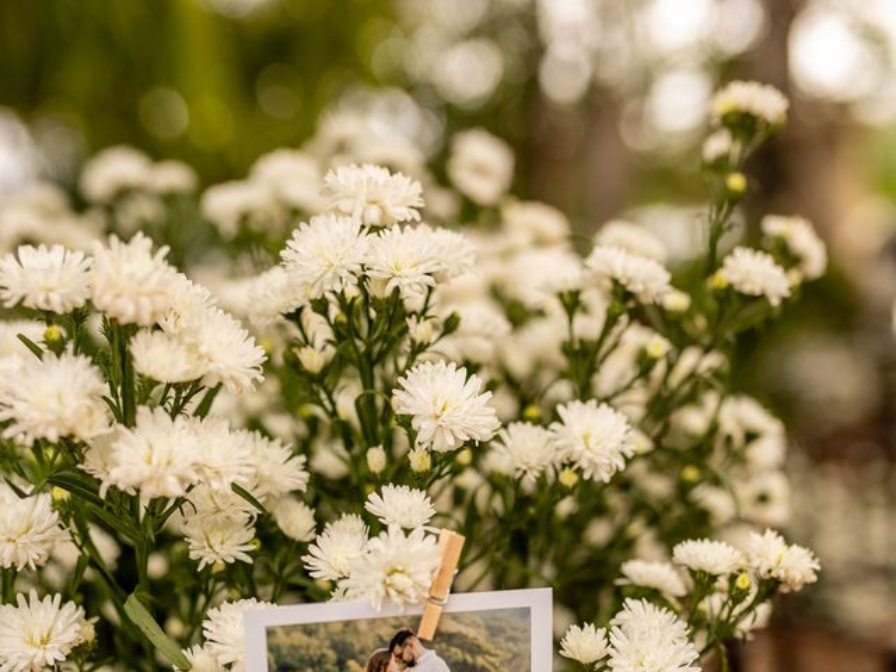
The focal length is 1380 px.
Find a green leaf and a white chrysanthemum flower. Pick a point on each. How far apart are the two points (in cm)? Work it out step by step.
Green leaf: pixel (77, 486), depth ≈ 42.3 cm
White chrysanthemum flower: pixel (444, 406), depth ≈ 43.0 cm
Gap across the image ≈ 11.5 cm
Depth gap = 43.0 - 42.3 = 0.7 cm
Distance = sqrt(gap across the image^2 + depth gap^2) = sqrt(11.5^2 + 0.7^2) = 11.5 cm
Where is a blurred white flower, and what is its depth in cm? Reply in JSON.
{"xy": [373, 195], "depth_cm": 47.1}
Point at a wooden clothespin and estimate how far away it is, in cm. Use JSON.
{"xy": [441, 583], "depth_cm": 42.3}
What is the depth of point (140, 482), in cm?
39.3
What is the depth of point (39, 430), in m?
0.392
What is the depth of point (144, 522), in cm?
43.1
